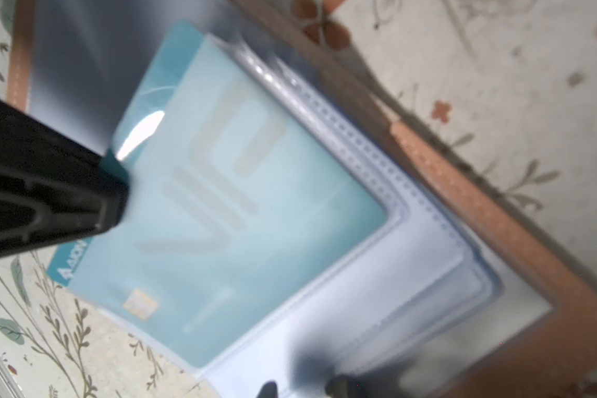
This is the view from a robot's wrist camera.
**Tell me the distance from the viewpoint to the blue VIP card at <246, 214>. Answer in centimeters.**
around 7.9 centimeters

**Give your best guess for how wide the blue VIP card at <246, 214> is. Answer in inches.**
around 2.1 inches

